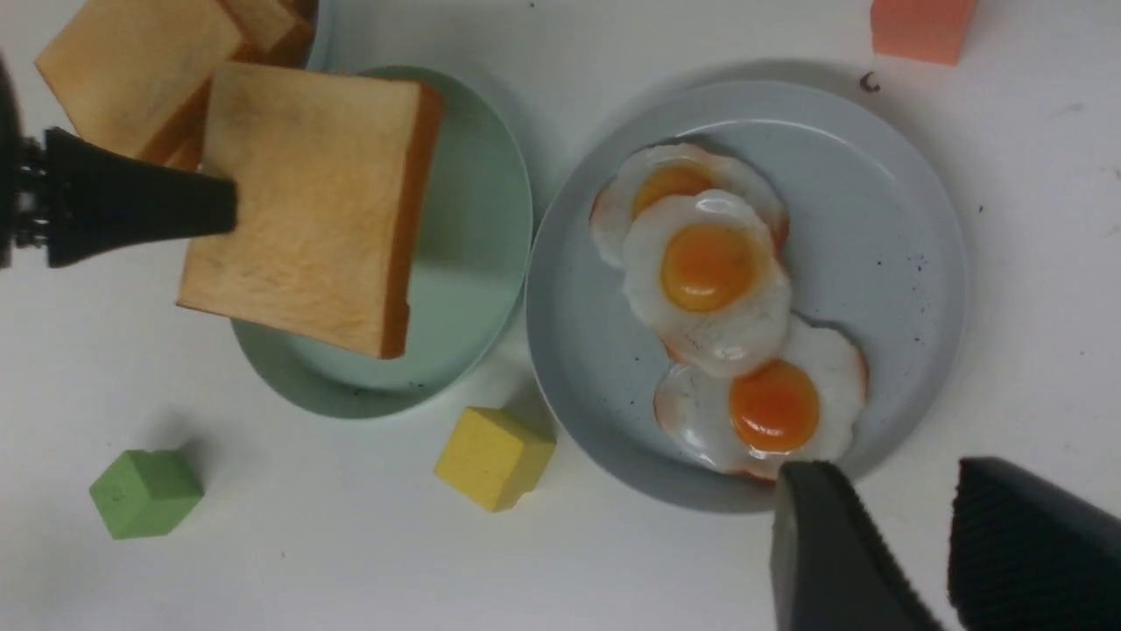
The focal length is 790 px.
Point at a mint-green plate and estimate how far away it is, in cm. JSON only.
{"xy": [340, 384], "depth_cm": 42.4}
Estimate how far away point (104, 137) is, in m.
0.424
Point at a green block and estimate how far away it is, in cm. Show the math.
Pixel: (145, 492)
Opposite edges: (123, 453), (168, 533)
Size in the image = √((168 - 123)² + (533 - 453)²) = 92 px
Real size ≈ 5.3 cm
Depth = focal length · real size / size in the image = 790 · 5.3 / 92 = 45.5 cm
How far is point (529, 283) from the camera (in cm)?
37.1
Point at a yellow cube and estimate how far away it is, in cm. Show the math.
Pixel: (496, 454)
Opposite edges: (451, 435), (536, 484)
Size in the image = √((536 - 451)² + (484 - 435)²) = 98 px
Real size ≈ 4.7 cm
Depth = focal length · real size / size in the image = 790 · 4.7 / 98 = 37.9 cm
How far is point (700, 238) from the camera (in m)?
0.341
